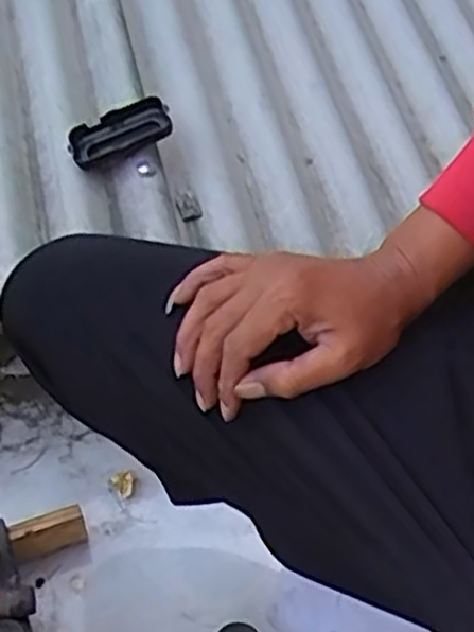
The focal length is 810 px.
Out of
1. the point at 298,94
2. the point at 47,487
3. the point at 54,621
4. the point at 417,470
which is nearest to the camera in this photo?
the point at 417,470

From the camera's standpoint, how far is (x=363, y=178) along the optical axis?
0.925 m

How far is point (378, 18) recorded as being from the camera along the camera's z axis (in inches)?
42.81

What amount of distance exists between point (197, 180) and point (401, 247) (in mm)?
399

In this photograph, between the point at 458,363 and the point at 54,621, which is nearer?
the point at 458,363

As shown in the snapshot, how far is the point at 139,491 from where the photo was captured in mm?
854

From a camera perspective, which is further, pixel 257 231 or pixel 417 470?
pixel 257 231

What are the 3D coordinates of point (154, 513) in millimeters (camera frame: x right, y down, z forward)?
(-87, 209, 839)

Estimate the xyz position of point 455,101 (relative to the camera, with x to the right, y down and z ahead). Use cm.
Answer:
(27.0, -26.5, 101.3)

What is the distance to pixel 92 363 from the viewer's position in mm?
623

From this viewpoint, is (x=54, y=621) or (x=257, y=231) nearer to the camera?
(x=54, y=621)

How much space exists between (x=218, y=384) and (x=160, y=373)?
0.117 m

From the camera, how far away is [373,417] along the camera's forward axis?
510 millimetres

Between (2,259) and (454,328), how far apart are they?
1.557ft

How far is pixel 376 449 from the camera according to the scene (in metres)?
0.504

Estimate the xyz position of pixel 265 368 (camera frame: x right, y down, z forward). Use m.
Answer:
(0.018, 0.033, 0.507)

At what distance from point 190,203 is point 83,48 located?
0.286m

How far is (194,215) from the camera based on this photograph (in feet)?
2.867

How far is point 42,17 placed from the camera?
1.040 meters

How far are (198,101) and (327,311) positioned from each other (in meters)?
0.533

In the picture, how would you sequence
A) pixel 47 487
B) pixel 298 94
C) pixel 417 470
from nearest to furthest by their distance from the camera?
pixel 417 470
pixel 47 487
pixel 298 94

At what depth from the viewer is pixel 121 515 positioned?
0.834 meters

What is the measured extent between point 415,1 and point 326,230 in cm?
43.4
